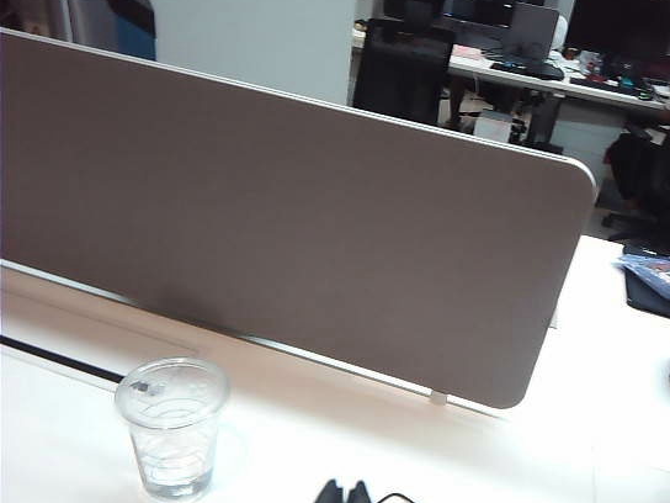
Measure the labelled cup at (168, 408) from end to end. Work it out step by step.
Actual size: about 13.0 cm
Edge pixels: (150, 494), (179, 358)
Apparent size = sqrt((179 - 150)^2 + (494 - 358)^2) = 139 px
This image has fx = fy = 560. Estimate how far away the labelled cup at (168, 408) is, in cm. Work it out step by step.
Depth = focal length * actual size / apparent size = 560 * 13.0 / 139 = 52.4 cm
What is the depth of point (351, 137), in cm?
59.1
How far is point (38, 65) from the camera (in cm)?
64.8
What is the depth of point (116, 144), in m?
0.67
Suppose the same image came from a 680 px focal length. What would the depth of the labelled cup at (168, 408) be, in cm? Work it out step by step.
Depth = focal length * actual size / apparent size = 680 * 13.0 / 139 = 63.6 cm
